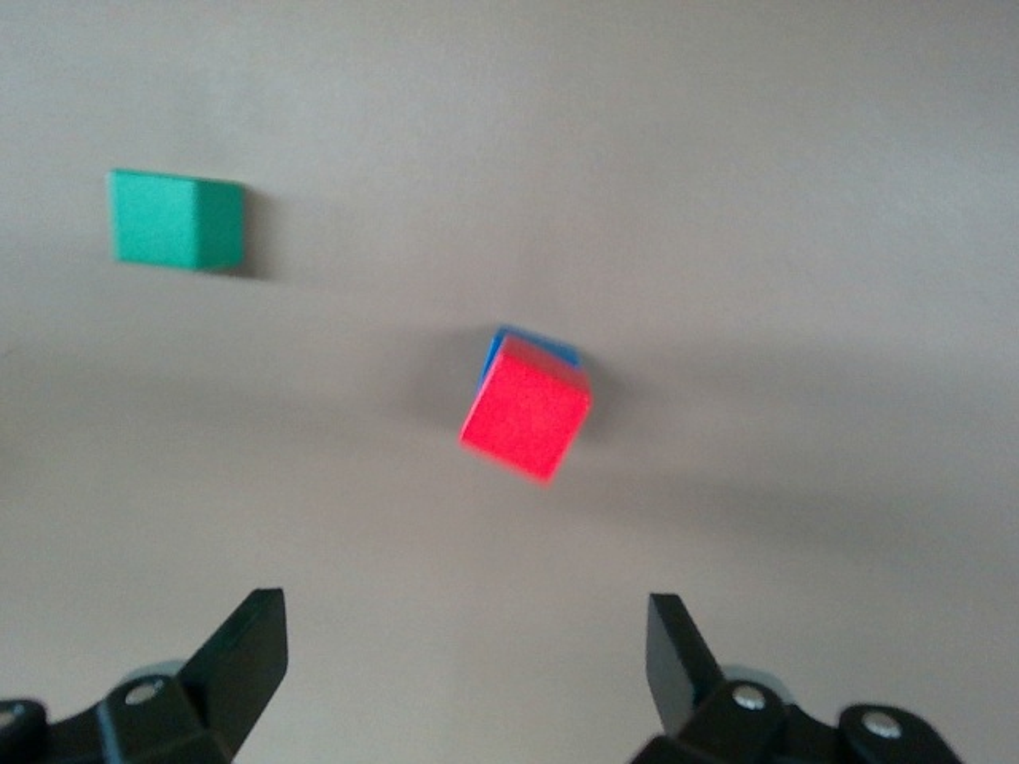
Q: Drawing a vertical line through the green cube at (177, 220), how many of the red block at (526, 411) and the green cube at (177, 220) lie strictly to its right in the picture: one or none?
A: one
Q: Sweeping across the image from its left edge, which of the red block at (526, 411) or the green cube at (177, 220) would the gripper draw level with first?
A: the green cube
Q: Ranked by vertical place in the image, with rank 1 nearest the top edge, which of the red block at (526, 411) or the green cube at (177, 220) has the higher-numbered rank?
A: the red block
